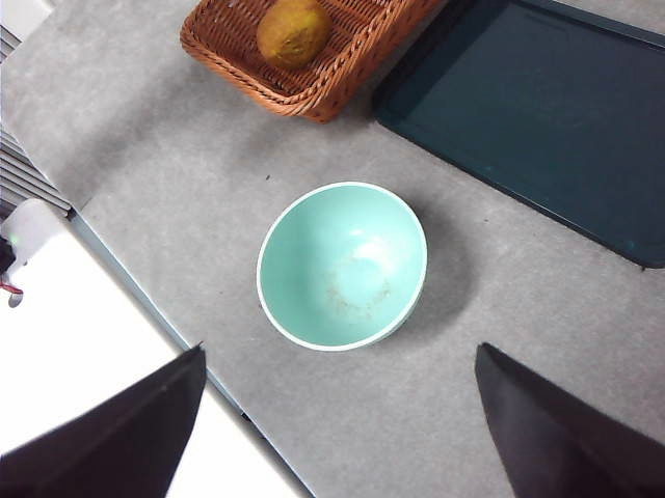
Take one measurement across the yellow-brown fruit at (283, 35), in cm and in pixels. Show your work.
Physical size ≈ 6.4 cm
Opposite edges: (256, 35), (328, 35)
Size in the image = 328 - 256 = 72 px
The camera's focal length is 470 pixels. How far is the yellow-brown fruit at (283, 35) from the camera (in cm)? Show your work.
Depth = focal length × physical size / size in the image = 470 × 6.4 / 72 = 41.8 cm
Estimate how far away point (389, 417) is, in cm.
31.8
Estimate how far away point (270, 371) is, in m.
0.359
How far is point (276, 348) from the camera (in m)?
0.365
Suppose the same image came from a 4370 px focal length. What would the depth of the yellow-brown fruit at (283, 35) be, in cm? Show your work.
Depth = focal length × physical size / size in the image = 4370 × 6.4 / 72 = 388.4 cm
